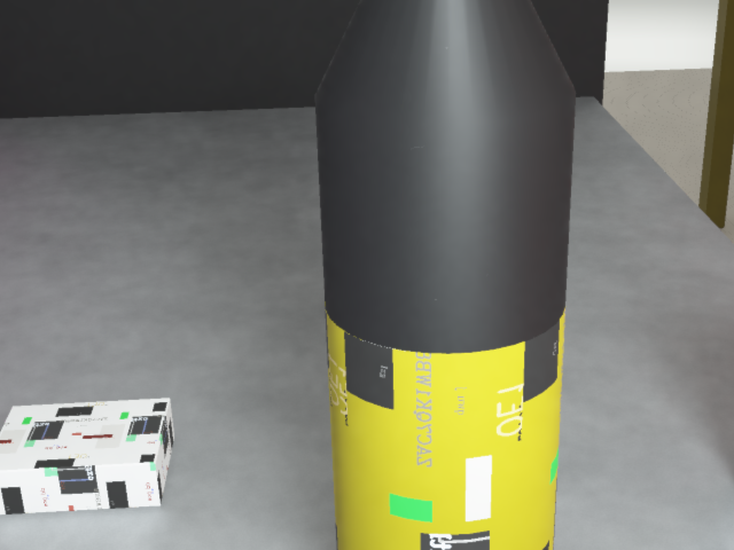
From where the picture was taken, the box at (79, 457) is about fifty-three centimetres away.
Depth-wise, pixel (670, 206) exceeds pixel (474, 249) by sixty centimetres.
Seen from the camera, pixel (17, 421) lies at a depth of fifty-six centimetres.
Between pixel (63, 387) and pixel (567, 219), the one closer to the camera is pixel (567, 219).
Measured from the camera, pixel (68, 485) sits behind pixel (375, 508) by fourteen centimetres.
